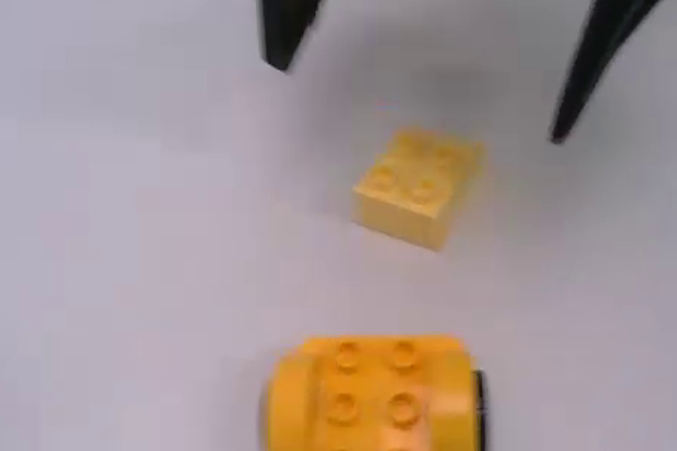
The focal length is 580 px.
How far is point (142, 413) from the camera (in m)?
0.192
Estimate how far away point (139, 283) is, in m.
0.219
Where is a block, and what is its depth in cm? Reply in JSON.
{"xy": [409, 195], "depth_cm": 20.0}
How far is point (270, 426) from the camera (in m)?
0.154
